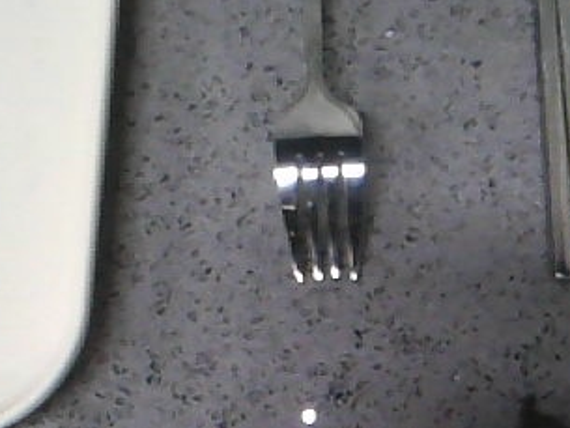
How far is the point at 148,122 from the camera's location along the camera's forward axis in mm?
264

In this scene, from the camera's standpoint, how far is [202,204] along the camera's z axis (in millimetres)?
256

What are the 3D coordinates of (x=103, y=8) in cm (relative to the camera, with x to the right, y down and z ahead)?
(-5.2, -5.9, 27.2)

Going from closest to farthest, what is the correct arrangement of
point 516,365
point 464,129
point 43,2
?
point 516,365 → point 464,129 → point 43,2

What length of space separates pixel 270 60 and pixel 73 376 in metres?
0.103

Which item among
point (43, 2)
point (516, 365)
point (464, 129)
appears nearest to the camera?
point (516, 365)

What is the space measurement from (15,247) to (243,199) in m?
0.062

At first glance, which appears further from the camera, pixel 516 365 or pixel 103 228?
pixel 103 228

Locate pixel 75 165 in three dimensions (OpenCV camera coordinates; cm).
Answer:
(-5.7, -1.3, 25.9)

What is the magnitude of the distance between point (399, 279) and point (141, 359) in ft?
0.234

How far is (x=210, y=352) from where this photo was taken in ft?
0.798

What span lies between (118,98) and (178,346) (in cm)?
7.4

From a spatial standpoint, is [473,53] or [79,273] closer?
[79,273]

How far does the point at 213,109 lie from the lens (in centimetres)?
26.4

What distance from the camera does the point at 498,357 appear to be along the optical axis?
236mm

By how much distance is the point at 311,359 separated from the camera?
0.788ft

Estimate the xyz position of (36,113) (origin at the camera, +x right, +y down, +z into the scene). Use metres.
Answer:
(-0.069, -0.028, 0.266)

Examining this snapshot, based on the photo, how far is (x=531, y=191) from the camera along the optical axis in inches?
9.78

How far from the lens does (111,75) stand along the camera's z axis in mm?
260

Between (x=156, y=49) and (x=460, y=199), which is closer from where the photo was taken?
(x=460, y=199)

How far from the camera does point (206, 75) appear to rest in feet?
0.877

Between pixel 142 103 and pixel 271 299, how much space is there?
68 millimetres

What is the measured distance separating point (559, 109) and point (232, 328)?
4.25 inches
